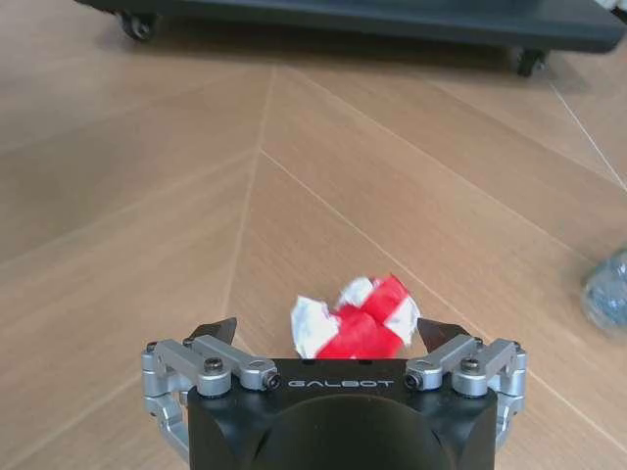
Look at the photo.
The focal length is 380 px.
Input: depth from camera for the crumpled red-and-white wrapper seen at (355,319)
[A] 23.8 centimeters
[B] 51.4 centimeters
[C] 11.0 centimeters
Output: A
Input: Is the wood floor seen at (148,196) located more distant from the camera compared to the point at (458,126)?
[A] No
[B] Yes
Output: A
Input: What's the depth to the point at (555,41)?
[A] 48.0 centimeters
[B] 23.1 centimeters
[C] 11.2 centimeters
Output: A
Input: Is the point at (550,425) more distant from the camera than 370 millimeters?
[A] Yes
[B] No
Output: B
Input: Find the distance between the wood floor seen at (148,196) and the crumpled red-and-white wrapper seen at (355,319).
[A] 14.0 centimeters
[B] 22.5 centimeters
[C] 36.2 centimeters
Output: B
